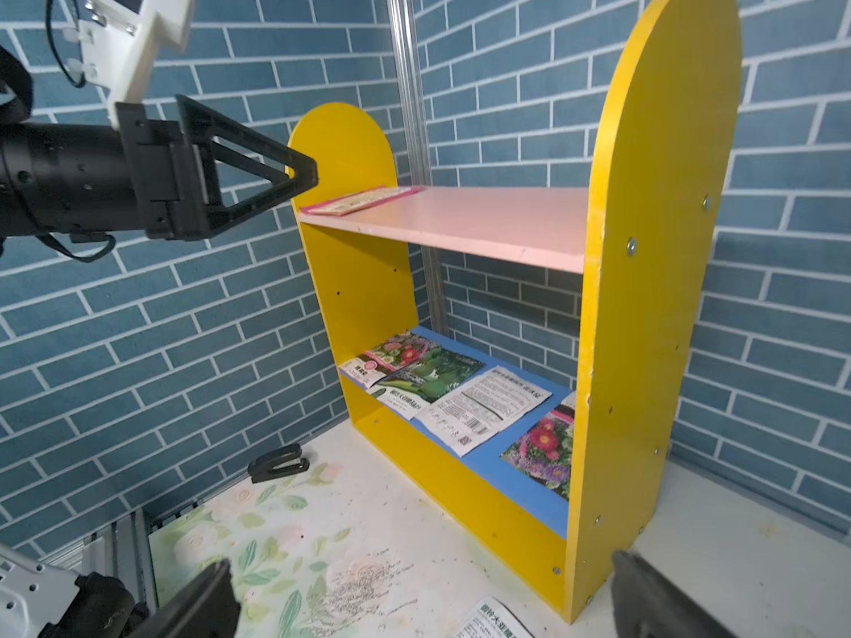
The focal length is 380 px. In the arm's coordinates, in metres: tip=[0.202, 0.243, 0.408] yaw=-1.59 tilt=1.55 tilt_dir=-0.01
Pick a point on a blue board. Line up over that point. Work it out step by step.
Blue board: at (530, 496)
Where the gripper would land: below the picture
Error right in the picture ~ 0.095 m
Error up in the picture ~ 0.249 m
Picture right, in the arm's axes = (cos(yaw), sin(yaw)) = (cos(-1.59), sin(-1.59)) = (-0.019, -1.000)
Picture up, in the arm's axes = (-sin(yaw), cos(yaw)) = (1.000, -0.019)
Move = error right * picture right + error up * picture up = 0.095 * (-0.019, -1.000) + 0.249 * (1.000, -0.019) = (0.247, -0.100) m
New position = tip + move = (0.202, 0.243) + (0.247, -0.100) = (0.449, 0.143) m
Length of the move = sqrt(0.247**2 + (-0.100)**2) = 0.266 m
Lined up already (within 0.02 m)? 0.266 >= 0.02, so no
